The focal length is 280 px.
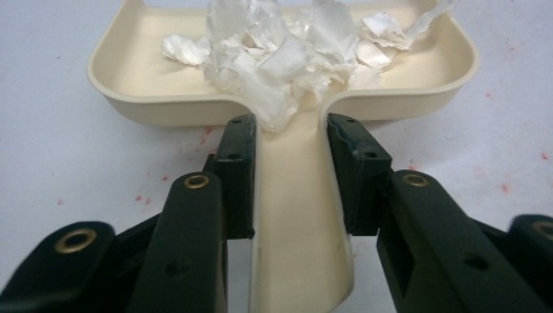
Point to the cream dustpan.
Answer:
(296, 215)

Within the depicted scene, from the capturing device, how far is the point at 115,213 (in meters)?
0.146

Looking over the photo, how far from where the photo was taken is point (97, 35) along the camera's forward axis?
18.3cm

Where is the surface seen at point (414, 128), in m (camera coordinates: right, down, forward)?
(0.075, -0.016, 0.154)

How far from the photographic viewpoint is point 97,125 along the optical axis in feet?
0.530

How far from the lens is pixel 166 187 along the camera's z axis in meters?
0.149

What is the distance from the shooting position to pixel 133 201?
0.483 ft

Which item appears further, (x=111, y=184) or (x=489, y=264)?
(x=111, y=184)

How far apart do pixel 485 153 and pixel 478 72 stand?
51 millimetres

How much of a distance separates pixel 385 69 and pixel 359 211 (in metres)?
0.083

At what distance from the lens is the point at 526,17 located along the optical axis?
0.176m

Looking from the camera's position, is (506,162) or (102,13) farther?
(102,13)

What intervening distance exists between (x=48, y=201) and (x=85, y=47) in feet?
0.325

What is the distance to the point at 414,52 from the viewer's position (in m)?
0.131

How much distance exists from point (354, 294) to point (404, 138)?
3.29 inches

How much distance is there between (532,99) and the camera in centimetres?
15.8

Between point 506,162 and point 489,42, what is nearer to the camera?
point 506,162

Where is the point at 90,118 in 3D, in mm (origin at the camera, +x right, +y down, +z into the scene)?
(-108, -23, 163)
